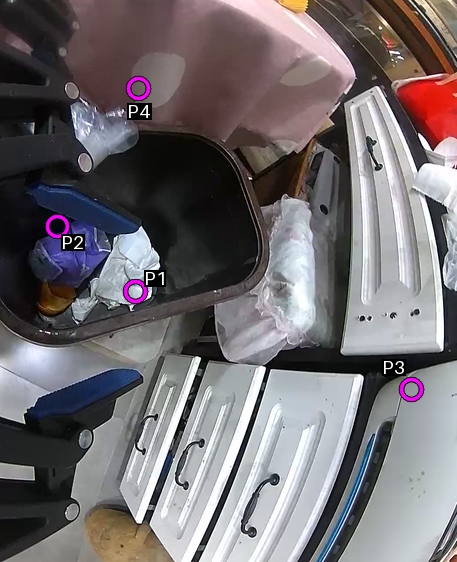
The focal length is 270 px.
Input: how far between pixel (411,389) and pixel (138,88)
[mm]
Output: A string stretched from pixel (411,389) to pixel (138,88) would measure 413 mm.
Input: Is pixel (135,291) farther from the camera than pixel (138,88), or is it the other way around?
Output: Of pixel (135,291) and pixel (138,88), the more distant from the viewpoint is pixel (135,291).
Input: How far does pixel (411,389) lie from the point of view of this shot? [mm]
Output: Pixel (411,389) lies at roughly 217 mm from the camera.
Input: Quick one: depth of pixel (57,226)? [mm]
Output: The depth at pixel (57,226) is 383 mm.
